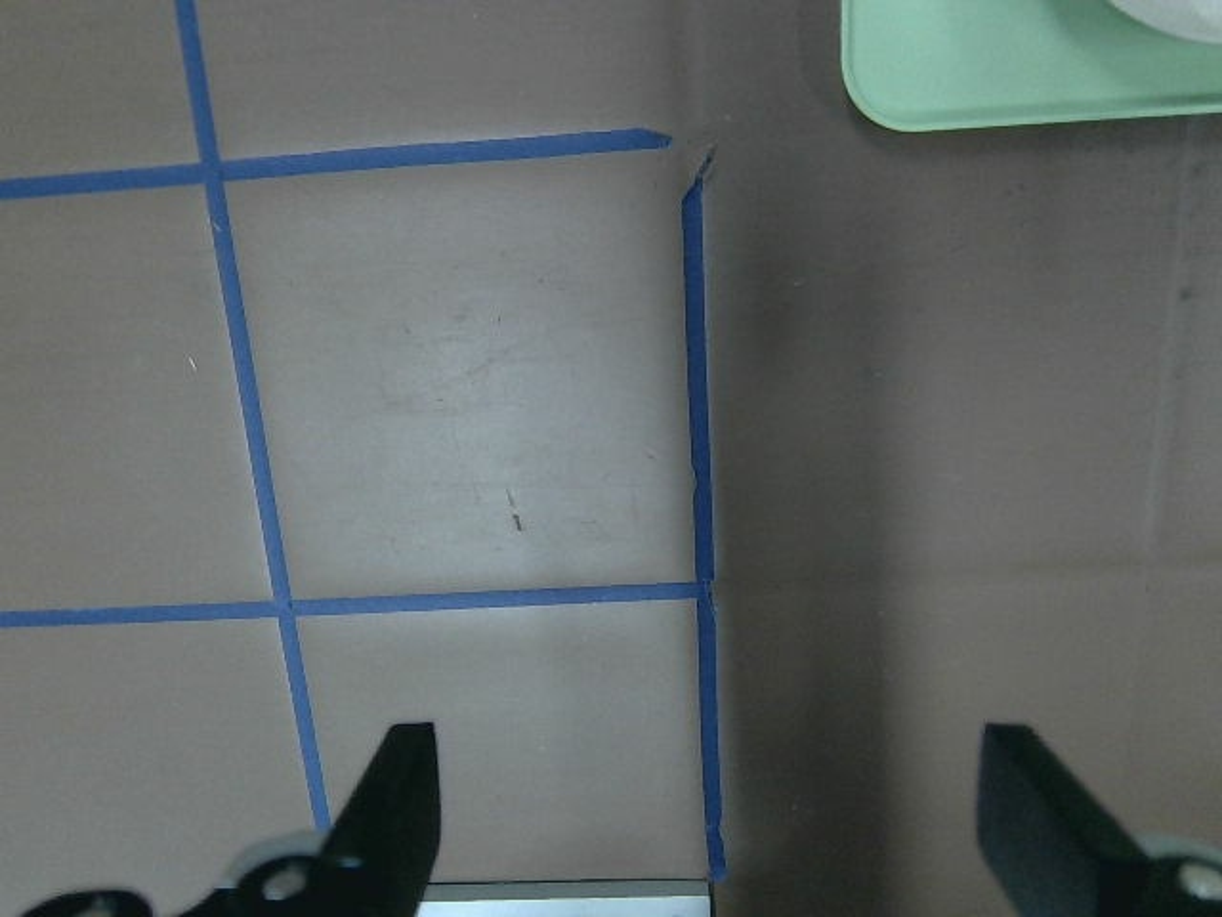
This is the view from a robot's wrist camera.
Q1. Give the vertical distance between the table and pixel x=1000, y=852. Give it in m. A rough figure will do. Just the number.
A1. 0.35

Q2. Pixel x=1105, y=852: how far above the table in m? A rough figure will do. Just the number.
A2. 0.37

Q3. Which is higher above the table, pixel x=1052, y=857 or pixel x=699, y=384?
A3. pixel x=1052, y=857

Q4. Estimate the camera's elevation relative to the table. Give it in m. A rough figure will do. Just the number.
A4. 0.46

